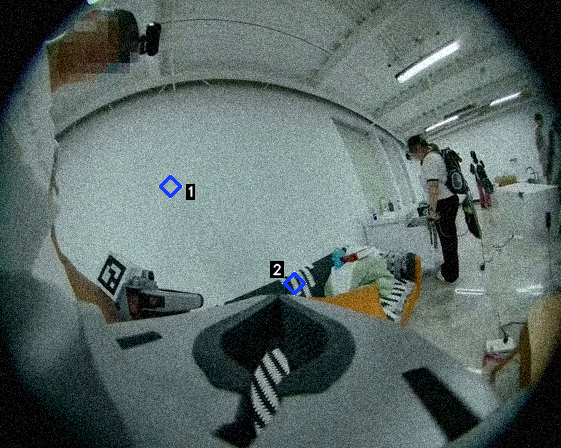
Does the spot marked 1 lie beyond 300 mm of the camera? yes
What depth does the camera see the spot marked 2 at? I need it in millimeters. 940 mm
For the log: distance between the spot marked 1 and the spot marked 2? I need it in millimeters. 1130 mm
